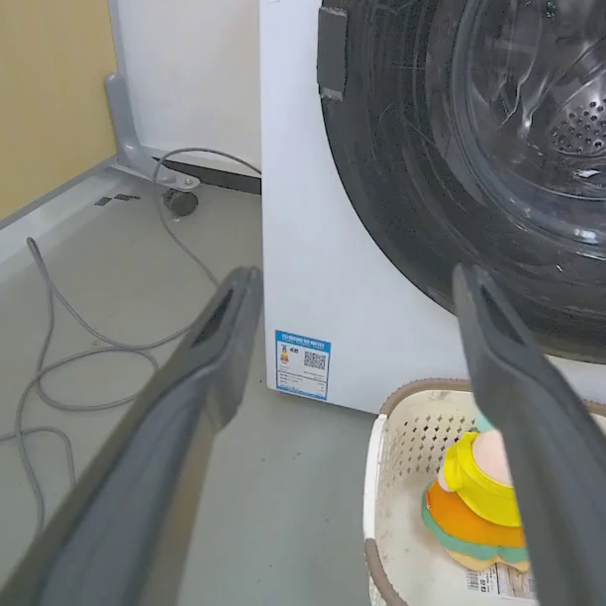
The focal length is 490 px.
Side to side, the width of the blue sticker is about 6.9 cm.
